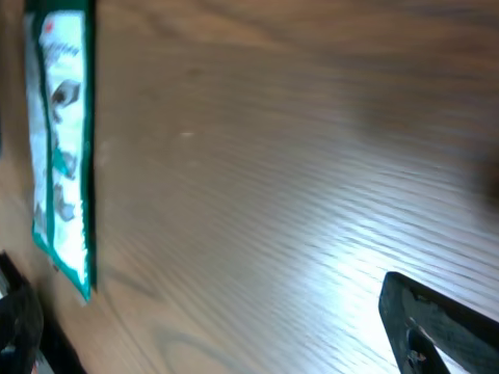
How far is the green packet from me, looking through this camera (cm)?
27.5 centimetres.
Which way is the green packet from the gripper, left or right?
Left.
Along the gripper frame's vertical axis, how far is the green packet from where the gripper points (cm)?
7.5 centimetres up.
